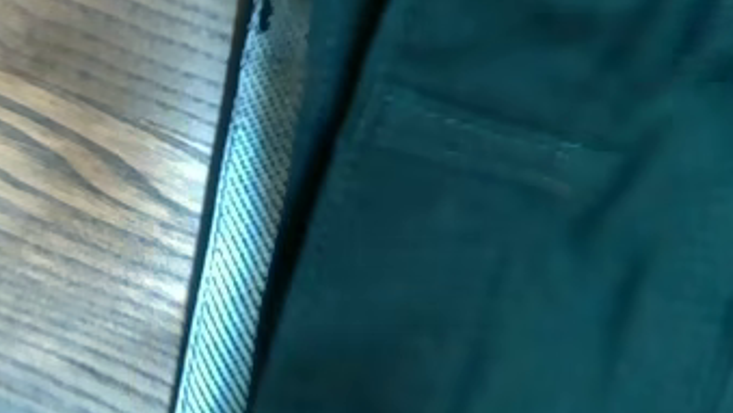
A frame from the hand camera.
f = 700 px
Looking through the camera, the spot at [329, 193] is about 169 millimetres away.
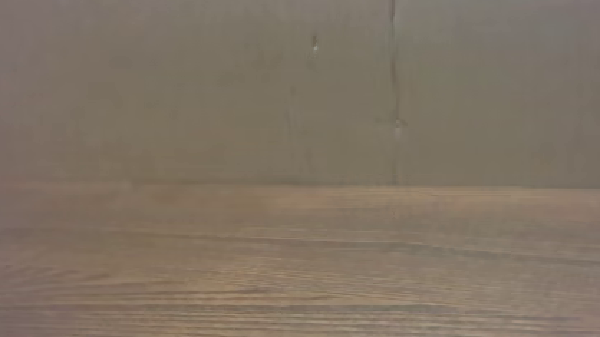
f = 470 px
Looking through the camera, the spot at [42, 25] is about 722 millimetres away.
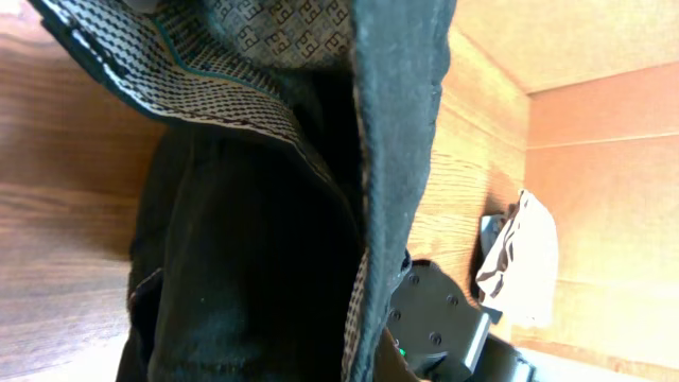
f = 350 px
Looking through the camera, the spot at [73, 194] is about 256 millimetres away.
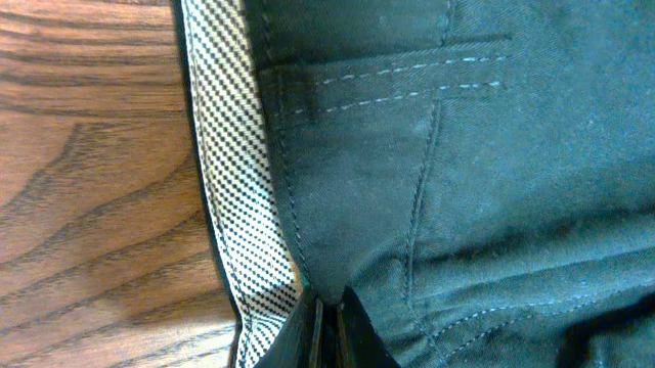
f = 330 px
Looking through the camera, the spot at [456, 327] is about 116 millimetres away.
